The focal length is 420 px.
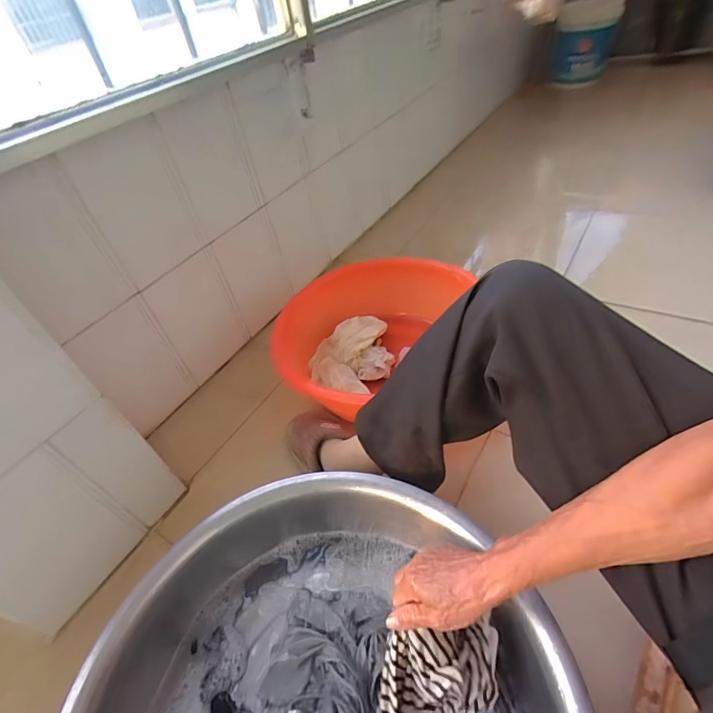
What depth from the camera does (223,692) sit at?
0.556m

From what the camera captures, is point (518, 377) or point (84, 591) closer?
point (518, 377)

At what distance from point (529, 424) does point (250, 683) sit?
1.664 ft

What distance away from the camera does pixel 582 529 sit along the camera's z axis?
381 millimetres

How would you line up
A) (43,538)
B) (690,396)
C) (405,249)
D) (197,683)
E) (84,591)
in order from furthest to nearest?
(405,249) → (84,591) → (43,538) → (197,683) → (690,396)

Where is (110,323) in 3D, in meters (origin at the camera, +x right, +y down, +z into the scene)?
(-0.463, -0.061, 0.783)

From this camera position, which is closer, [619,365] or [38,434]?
[619,365]

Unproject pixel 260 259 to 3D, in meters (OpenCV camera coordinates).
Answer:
(-0.286, -0.288, 1.235)

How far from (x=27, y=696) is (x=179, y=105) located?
102.0cm

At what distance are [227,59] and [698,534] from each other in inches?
42.10

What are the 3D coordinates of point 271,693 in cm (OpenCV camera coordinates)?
(-11.3, 44.9, 55.3)

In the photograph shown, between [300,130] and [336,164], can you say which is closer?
[300,130]

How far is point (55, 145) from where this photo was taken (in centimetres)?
65.8

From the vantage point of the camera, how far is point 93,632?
69.1 centimetres

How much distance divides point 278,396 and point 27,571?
1.706 feet

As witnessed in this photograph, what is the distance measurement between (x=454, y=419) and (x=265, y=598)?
0.397 meters

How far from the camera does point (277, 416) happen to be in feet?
3.128

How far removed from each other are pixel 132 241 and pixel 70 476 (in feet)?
1.738

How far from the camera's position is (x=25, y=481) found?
0.587 meters

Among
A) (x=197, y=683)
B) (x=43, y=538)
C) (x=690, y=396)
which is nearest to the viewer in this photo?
(x=690, y=396)

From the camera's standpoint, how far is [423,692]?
47.2cm

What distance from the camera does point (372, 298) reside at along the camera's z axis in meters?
1.103

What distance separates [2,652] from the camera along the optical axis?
65.9 centimetres
